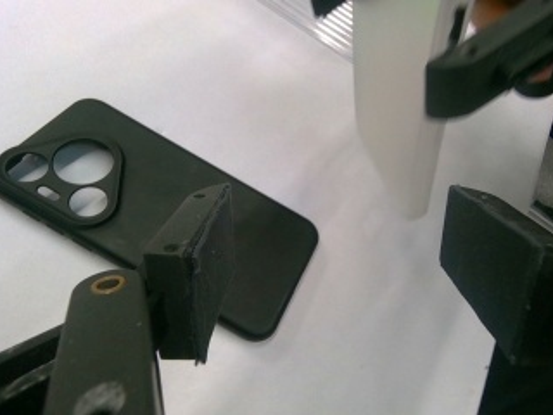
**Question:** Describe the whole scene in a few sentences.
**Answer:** A black phone case with large camera cutouts lies on a white surface, behind the dark jaws of a gripper. A whitish, translucent-looking object is held upright by another dark gripper at the upper right. Part of a clear, ridged item is visible at the top edge.

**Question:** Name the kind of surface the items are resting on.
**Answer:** They are on a plain white surface.

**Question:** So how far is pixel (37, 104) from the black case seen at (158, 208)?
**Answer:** approximately 4.1 in

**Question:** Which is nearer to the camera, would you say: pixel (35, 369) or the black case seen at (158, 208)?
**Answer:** pixel (35, 369)

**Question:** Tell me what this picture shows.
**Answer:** It shows a gripper's open jaws over a white surface with a black phone case on it and a pale object held upright nearby.

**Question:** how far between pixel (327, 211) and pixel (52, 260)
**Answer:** approximately 6.0 in

